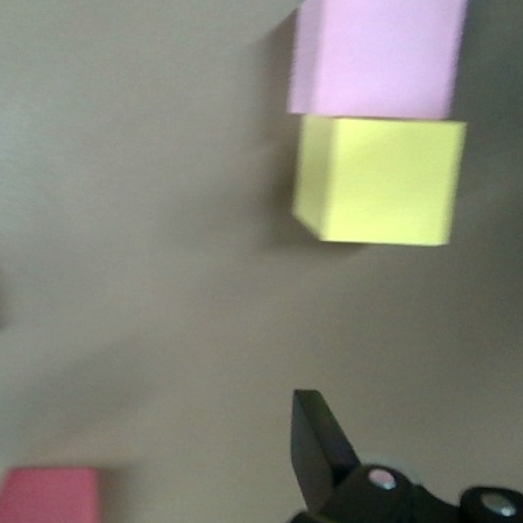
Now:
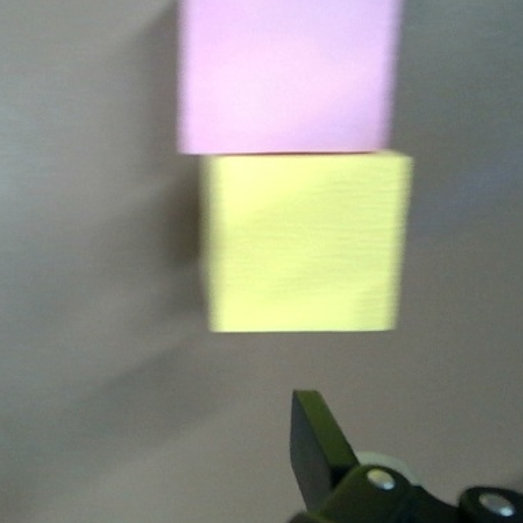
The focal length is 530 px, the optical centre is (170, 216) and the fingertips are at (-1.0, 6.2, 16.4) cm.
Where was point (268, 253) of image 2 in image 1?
[363, 185]
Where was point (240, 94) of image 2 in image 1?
[353, 76]
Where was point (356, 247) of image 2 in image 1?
[422, 184]
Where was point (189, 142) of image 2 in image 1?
[317, 106]
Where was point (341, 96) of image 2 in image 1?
[420, 81]
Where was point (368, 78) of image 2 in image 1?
[438, 70]
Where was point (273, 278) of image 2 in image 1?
[365, 203]
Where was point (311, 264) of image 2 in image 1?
[391, 195]
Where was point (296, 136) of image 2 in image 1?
[387, 106]
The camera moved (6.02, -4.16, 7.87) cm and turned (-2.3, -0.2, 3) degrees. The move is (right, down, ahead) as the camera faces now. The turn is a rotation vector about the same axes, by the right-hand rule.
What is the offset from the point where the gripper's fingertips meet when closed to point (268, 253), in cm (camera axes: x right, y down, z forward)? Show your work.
In image 1: (363, 185)
Lens distortion: small
Corrected for the turn = (363, 185) rotated by (2.3, 0.2, -3) degrees = (363, 153)
Disparity in y = 153 - 253 = -100 px
Pixels from centre = 153 - 216 = -63 px
Depth = (focal length · move down - pixels from centre · move ahead) / disparity = (530 · (-4.16) - (-63) · 7.87) / (-100) = (-2204.8 - (-495.81)) / (-100) = -1708.99 / (-100) = 17.1 cm
Right of the camera = (x - centre x) · depth / focal length = (268 - 170) · 17.1 / 530 = 3.2 cm
Down from the camera = (y - centre y) · depth / focal length = (253 - 216) · 17.1 / 530 = 1.2 cm
Offset = (right, down, depth) - fingertips = (3.2, 1.2, 17.1) - (-1.0, 6.2, 16.4) = (4.2, -5.0, 0.7) cm
Between the fingers? no
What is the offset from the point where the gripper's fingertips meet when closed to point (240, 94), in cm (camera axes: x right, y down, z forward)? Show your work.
In image 1: (353, 76)
Lens distortion: small
Corrected for the turn = (353, 76) rotated by (2.3, 0.2, -3) degrees = (349, 43)
Disparity in x = 349 - 240 = 109 px
Pixels from centre = 349 - 170 = 179 px
Depth = (focal length · move right - pixels from centre · move ahead) / disparity = (530 · 6.02 - 179 · 7.87) / 109 = (3190.6 - 1408.73) / 109 = 1781.87 / 109 = 16.3 cm
Right of the camera = (x - centre x) · depth / focal length = (240 - 170) · 16.3 / 530 = 2.2 cm
Down from the camera = (y - centre y) · depth / focal length = (94 - 216) · 16.3 / 530 = -3.8 cm
Offset = (right, down, depth) - fingertips = (2.2, -3.8, 16.3) - (-1.0, 6.2, 16.4) = (3.2, -10.0, -0.1) cm
Between the fingers? no
